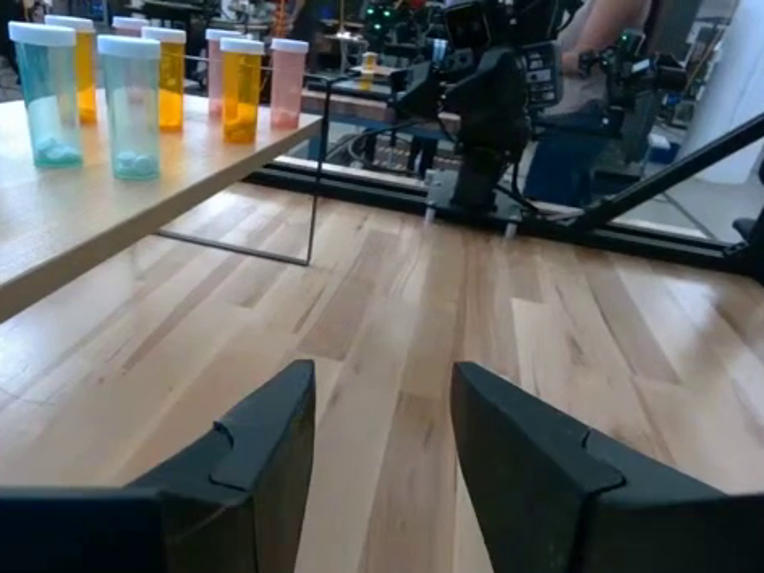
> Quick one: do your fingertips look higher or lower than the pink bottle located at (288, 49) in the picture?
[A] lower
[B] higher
A
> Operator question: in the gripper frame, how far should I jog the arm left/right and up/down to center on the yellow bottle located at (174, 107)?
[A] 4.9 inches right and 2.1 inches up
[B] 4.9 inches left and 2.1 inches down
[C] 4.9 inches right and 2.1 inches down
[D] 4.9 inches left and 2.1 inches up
D
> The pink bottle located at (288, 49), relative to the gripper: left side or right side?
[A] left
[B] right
A
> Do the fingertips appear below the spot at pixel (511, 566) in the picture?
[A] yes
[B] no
B
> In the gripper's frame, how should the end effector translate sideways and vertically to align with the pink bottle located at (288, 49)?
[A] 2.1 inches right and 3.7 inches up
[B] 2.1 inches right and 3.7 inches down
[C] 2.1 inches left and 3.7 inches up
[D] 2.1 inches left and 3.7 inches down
C
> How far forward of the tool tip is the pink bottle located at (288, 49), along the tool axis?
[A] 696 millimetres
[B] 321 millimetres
B
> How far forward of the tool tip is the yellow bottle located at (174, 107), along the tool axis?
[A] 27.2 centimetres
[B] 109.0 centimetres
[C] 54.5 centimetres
A
